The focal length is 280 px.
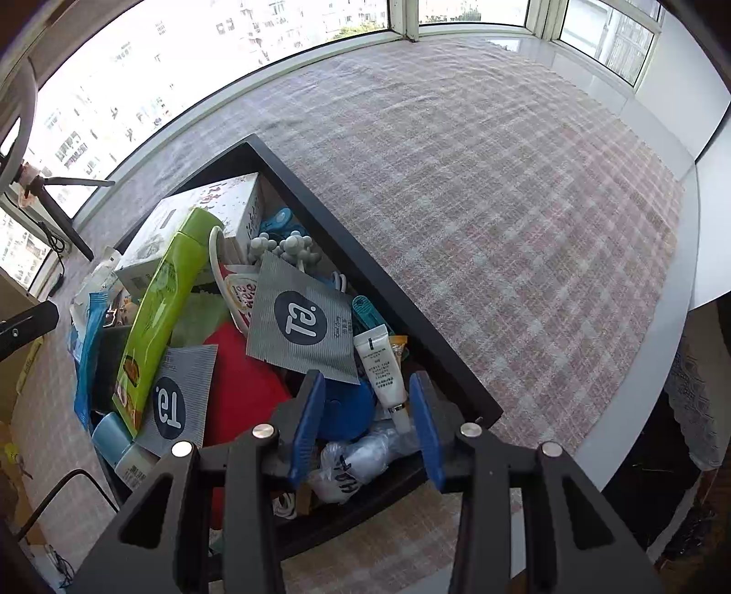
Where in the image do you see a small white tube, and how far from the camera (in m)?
[381,369], 0.169 m

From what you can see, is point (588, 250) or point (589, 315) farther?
point (588, 250)

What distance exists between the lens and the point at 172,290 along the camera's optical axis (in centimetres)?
13.8

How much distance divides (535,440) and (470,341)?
101 mm

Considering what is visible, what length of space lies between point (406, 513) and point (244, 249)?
228 millimetres

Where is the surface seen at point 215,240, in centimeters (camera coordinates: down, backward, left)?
(-3.8, -14.8, 9.0)

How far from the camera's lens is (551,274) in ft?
0.719

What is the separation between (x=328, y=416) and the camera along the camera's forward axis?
6.65 inches

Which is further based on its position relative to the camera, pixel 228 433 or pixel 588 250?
pixel 588 250

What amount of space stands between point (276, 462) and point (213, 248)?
0.128 meters

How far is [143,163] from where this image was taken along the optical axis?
0.352 metres

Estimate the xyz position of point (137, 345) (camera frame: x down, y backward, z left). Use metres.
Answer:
(0.027, -0.134, 0.146)

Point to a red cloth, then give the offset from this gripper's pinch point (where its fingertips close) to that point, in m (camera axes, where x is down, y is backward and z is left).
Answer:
[237,375], offset (0.001, -0.002, 0.068)

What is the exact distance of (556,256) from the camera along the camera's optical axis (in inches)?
8.84

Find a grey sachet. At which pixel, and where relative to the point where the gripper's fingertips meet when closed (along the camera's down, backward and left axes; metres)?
(302,320), offset (-0.027, -0.036, 0.039)

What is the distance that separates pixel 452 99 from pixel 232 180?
330 mm

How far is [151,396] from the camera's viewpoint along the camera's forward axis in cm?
13.1

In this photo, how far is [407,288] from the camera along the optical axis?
8.91 inches

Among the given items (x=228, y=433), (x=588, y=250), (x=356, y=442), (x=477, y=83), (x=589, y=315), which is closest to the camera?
(x=228, y=433)

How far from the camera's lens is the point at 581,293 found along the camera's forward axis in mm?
210
